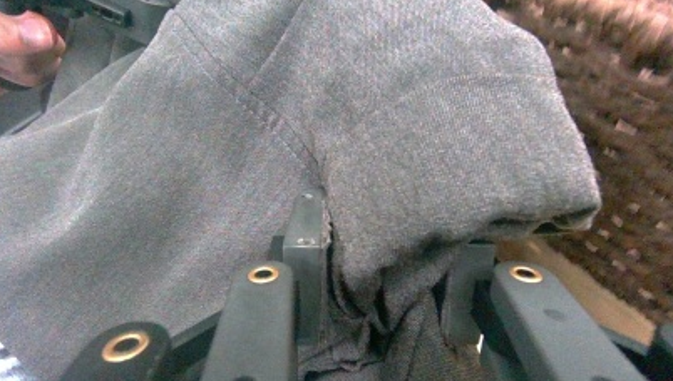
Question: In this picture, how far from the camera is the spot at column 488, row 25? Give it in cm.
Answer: 8.0 centimetres.

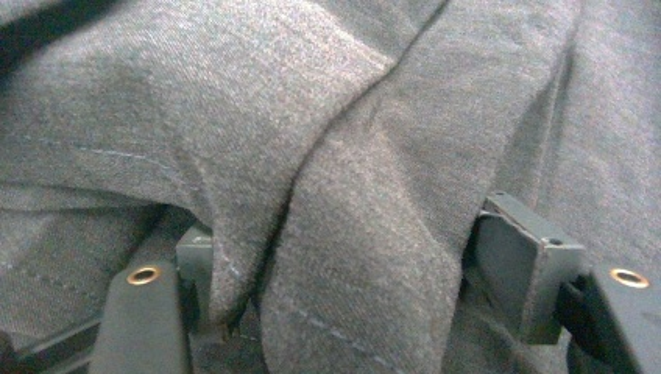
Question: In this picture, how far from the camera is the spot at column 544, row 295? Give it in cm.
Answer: 6.9 centimetres.

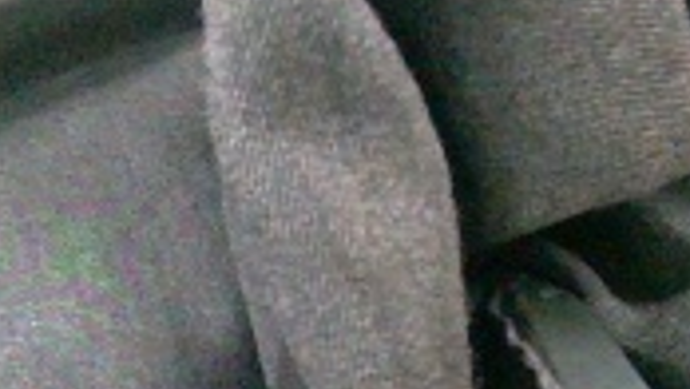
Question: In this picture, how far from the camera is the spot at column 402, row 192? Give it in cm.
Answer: 6.8 centimetres.

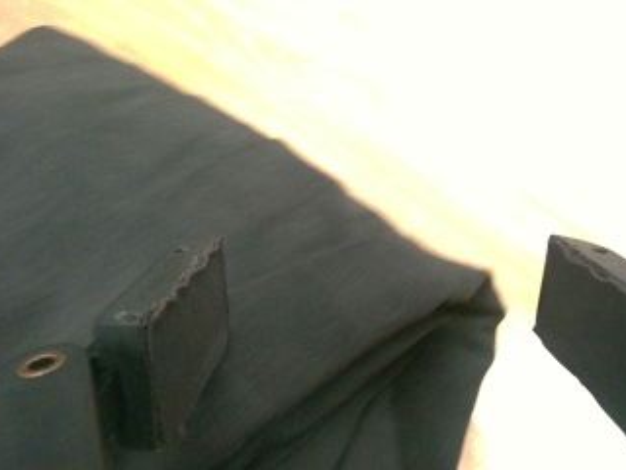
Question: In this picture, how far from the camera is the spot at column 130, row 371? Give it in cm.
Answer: 6.5 centimetres.

